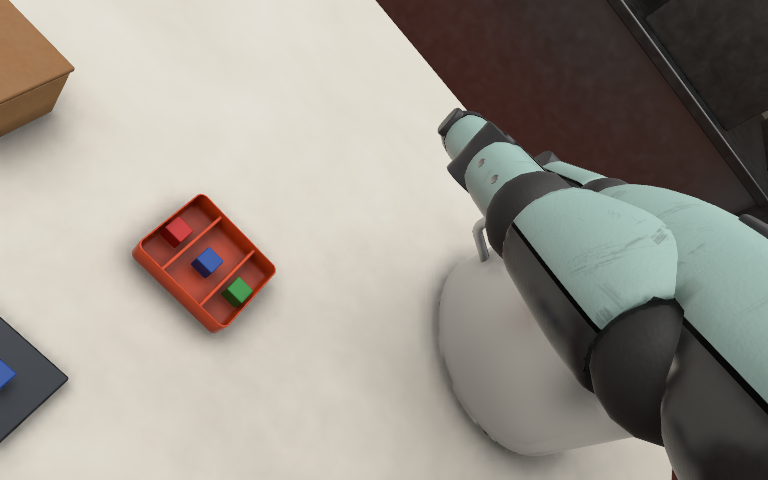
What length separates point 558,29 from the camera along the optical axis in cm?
249.8

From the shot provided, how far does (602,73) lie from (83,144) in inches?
90.66

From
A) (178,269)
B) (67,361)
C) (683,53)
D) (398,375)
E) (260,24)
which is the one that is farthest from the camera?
(683,53)

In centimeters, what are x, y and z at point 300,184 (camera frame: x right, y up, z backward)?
(-12.8, 8.5, -91.4)

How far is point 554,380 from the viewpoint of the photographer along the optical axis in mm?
814

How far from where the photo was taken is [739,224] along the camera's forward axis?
84mm

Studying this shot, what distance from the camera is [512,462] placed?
96.3 cm

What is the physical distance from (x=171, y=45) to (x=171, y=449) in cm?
56.1

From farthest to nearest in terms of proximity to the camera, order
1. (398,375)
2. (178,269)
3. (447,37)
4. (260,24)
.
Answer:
(447,37) > (260,24) > (398,375) > (178,269)

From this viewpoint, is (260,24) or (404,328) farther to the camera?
(260,24)

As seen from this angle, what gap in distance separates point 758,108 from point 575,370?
2779 millimetres

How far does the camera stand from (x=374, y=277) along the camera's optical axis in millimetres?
934

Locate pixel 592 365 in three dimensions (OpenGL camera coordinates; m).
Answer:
(0.028, -0.017, -0.079)

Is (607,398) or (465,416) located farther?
(465,416)

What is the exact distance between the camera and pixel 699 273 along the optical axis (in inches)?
2.91

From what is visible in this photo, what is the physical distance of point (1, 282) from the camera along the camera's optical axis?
1.947 feet

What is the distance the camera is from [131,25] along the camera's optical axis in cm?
83.0

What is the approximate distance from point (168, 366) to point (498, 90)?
2.38 m

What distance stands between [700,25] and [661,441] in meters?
2.66

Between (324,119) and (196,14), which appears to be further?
(324,119)

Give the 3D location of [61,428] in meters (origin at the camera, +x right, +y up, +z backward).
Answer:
(-0.312, -0.182, -0.575)

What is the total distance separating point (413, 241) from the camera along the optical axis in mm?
1031

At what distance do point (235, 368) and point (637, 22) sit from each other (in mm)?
2219
